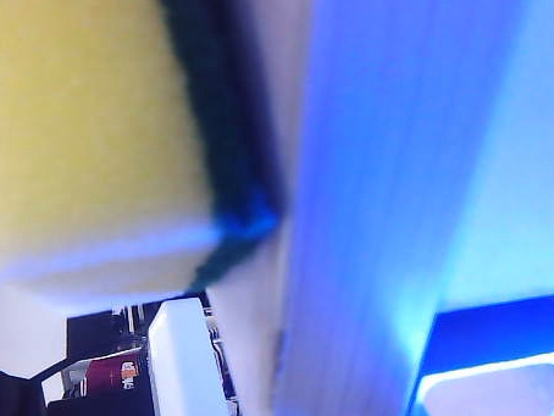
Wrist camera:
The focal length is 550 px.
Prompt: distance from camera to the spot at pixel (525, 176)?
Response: around 7.5 cm

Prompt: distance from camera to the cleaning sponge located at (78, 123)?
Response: around 6.1 cm

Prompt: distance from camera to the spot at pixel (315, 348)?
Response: around 7.8 cm

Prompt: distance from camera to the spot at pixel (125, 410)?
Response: around 30.1 cm

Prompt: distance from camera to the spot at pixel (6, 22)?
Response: around 6.2 cm

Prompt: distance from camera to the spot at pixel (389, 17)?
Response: around 5.4 cm

